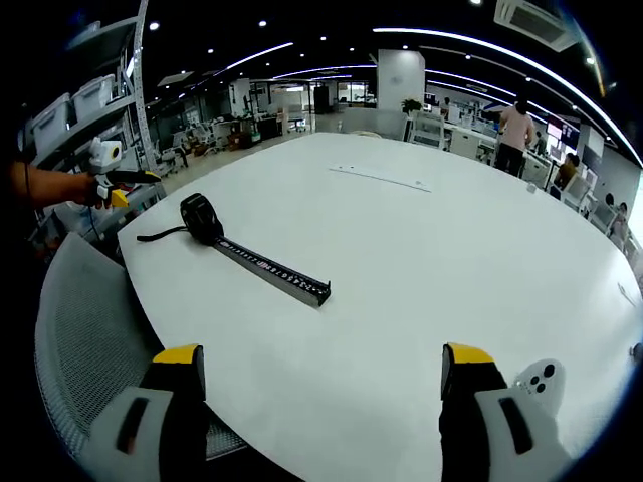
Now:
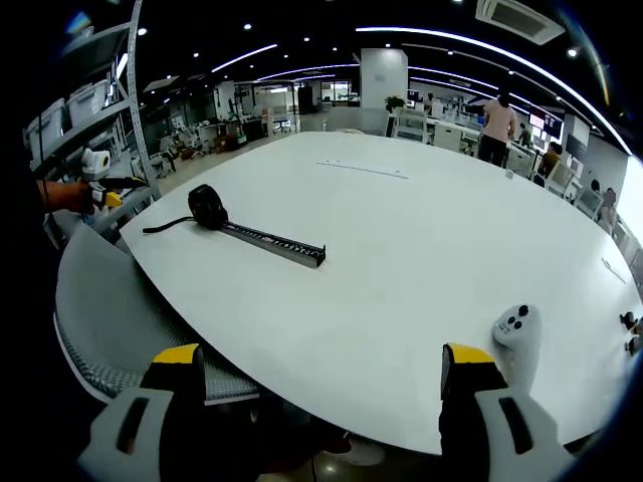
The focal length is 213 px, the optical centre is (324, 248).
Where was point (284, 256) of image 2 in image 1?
[282, 289]
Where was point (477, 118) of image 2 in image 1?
[493, 125]
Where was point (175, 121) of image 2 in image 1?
[190, 116]
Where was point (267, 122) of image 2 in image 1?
[282, 120]
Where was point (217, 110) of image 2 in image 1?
[232, 107]
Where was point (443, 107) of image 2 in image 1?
[459, 113]
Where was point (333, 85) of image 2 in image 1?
[349, 86]
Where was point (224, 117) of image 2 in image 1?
[239, 115]
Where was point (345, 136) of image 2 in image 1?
[360, 138]
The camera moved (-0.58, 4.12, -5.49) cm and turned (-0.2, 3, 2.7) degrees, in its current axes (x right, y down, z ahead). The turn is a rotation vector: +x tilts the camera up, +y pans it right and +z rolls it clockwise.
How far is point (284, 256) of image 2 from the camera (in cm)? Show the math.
Same point in image 1: (282, 289)
Lens distortion: small
Corrected for the turn = (282, 289) rotated by (0.2, -3, -2.7) degrees = (272, 291)
Disparity in y = 291 − 256 = 35 px
Pixels from centre = 291 − 248 = 43 px
Depth = (focal length × move down − pixels from centre × move ahead) ÷ disparity = (213 × 4.12 − 43 × (-5.49)) ÷ 35 = (877.56 − (-236.07)) ÷ 35 = 1113.63 ÷ 35 = 31.8 cm
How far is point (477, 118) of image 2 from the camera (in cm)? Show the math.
Same point in image 1: (493, 125)
Lens distortion: too large to triangulate
Depth ≈ 348.6 cm
